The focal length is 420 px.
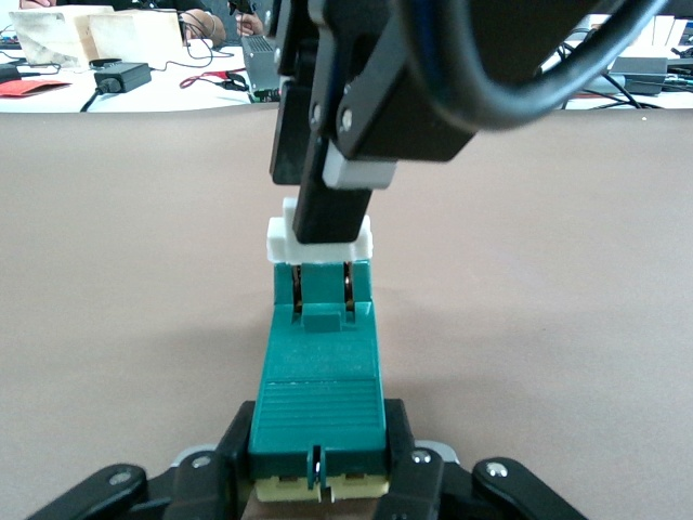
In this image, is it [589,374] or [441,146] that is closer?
[441,146]

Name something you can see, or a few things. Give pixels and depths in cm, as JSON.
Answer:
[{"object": "switch", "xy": [316, 379], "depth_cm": 13.9}]

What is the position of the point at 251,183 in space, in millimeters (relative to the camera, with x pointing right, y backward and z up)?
(-83, -353, 68)

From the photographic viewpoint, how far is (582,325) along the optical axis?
0.209 metres

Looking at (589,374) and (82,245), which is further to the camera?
(82,245)

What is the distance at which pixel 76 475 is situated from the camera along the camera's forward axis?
0.146m

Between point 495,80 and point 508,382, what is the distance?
14.1 cm

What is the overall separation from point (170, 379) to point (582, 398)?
17.5 centimetres

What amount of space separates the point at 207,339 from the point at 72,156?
1.057 ft

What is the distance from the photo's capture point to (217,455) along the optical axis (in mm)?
119

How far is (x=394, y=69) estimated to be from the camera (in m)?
0.089

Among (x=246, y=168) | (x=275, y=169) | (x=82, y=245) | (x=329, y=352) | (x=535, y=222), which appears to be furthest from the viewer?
(x=246, y=168)

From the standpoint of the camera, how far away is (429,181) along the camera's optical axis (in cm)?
35.9

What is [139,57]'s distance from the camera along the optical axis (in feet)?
2.823

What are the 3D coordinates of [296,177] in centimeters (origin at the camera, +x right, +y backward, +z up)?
(-2.4, -18.4, 3.8)

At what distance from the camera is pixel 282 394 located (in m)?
0.134

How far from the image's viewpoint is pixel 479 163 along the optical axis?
0.393 meters

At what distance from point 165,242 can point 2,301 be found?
9.0cm
